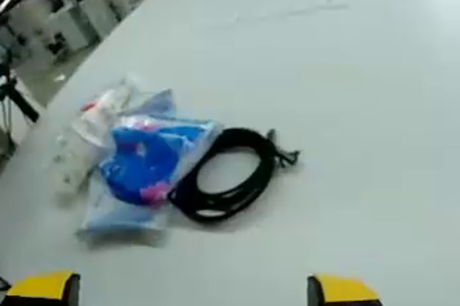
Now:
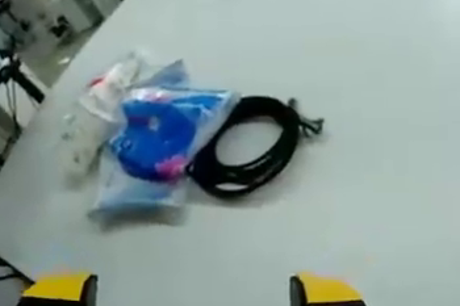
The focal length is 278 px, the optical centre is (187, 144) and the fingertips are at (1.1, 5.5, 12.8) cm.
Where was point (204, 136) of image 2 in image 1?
[186, 165]
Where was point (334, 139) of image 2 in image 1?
[309, 170]
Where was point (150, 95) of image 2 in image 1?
[139, 123]
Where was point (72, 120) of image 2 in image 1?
[65, 143]
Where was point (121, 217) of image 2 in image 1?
[107, 237]
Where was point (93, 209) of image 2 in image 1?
[81, 229]
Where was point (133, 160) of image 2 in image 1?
[120, 184]
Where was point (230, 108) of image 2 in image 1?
[213, 138]
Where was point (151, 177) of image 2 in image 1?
[136, 201]
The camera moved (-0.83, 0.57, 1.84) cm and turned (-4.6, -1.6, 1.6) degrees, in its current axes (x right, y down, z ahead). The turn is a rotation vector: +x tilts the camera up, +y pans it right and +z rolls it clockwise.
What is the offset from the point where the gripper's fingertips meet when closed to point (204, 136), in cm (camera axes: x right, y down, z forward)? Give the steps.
Same point in image 1: (186, 165)
Lens distortion: small
Without the rotation = (186, 165) rotated by (4.6, 1.6, -1.6) degrees = (194, 143)
Shift in x = 194 - 204 = -10 px
Pixels from centre = 194 - 187 = 7 px
Depth = (focal length * move right - pixels from centre * move ahead) / shift = (278 * (-0.83) - 7 * 1.84) / (-10) = (-230.74 - 12.88) / (-10) = -243.62 / (-10) = 24.4 cm
Right of the camera = (x - centre x) * depth / focal length = (204 - 187) * 24.4 / 278 = 1.5 cm
Down from the camera = (y - centre y) * depth / focal length = (136 - 144) * 24.4 / 278 = -0.7 cm
From the fingertips = (right, down, depth) - fingertips = (1.5, -0.7, 24.4) - (1.1, 5.5, 12.8) = (0.4, -6.2, 11.6) cm
Is that point where the fingertips would close? no
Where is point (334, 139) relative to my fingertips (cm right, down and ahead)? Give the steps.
Same point in image 1: (309, 170)
Lens distortion: too large to triangulate
Depth: about 21.8 cm
Right of the camera: about 12.8 cm
Down from the camera: about -0.4 cm
From the fingertips = (right, down, depth) - fingertips = (12.8, -0.4, 21.8) - (1.1, 5.5, 12.8) = (11.7, -5.9, 9.0) cm
Is that point where the fingertips would close? no
